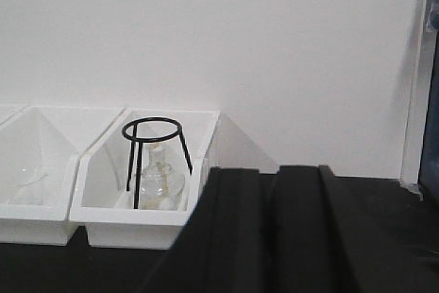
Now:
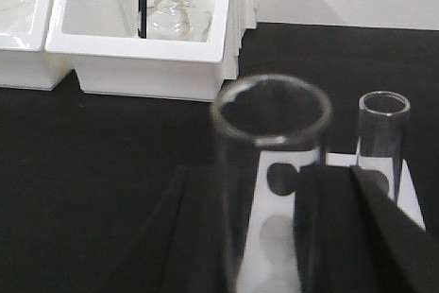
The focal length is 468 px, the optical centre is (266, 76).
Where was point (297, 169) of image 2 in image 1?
out of view
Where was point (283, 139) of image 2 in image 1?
out of view
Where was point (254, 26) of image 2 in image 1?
hidden
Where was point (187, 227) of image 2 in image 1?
on the gripper
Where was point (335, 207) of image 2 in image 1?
on the gripper
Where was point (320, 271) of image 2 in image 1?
on the gripper
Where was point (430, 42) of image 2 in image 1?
[347, 188]
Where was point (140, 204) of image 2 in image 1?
out of view
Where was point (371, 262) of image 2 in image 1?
on the gripper
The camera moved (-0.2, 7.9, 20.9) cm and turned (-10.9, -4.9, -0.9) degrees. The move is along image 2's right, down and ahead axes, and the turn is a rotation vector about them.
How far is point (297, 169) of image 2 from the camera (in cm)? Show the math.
In image 1: out of view, so can't triangulate
Depth ≈ 9.2 cm
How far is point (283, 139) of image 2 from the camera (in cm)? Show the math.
In image 1: out of view, so can't triangulate
Depth ≈ 8.8 cm
